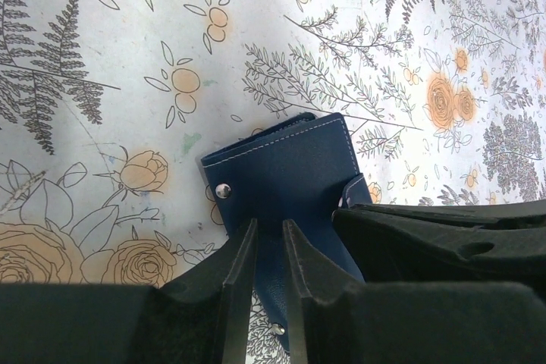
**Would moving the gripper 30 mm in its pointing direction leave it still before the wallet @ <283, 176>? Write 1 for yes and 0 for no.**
0

